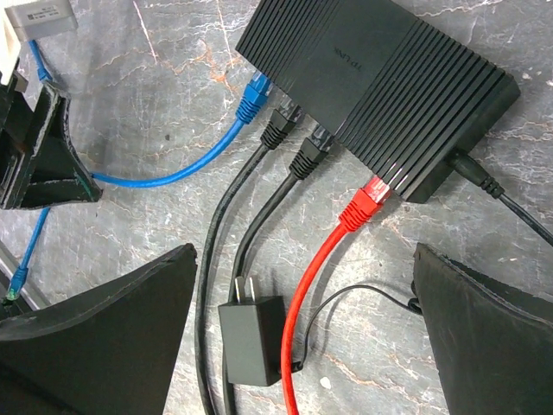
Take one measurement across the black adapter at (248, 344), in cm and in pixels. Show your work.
Actual size ≈ 5.6 cm
Endpoints: (245, 384), (254, 289)
Size in pixels = √((254 - 245)² + (384 - 289)²) = 95 px
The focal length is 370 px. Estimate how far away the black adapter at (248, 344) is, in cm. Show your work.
Distance = focal length × actual size / size in pixels = 370 × 5.6 / 95 = 21.8 cm
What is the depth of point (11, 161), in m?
0.27
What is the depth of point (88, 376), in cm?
7.7
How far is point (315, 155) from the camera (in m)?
0.20
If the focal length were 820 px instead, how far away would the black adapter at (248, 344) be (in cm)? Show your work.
Distance = focal length × actual size / size in pixels = 820 × 5.6 / 95 = 48.3 cm
